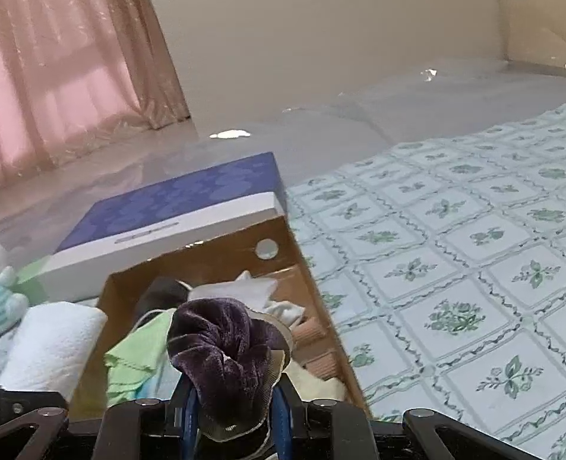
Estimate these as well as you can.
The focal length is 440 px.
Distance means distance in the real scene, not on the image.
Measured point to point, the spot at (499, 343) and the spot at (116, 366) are 12 in apart.
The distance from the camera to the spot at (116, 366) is 13 in.
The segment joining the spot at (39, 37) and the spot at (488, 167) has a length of 80 in.
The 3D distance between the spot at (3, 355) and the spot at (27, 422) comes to 21 in.
